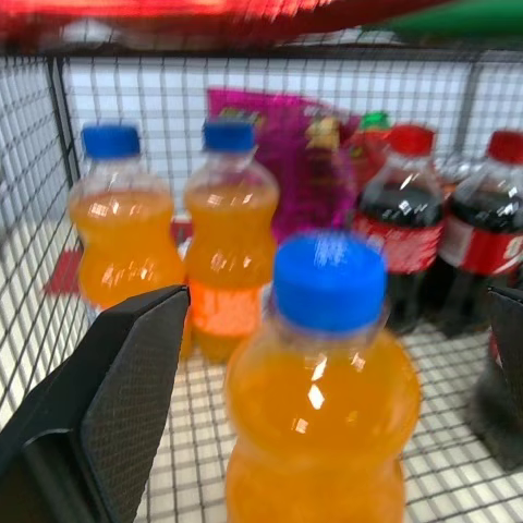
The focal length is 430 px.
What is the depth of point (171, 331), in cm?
9.1
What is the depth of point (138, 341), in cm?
7.3
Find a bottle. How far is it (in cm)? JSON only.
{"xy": [321, 386], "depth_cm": 11.0}
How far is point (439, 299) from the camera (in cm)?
33.6
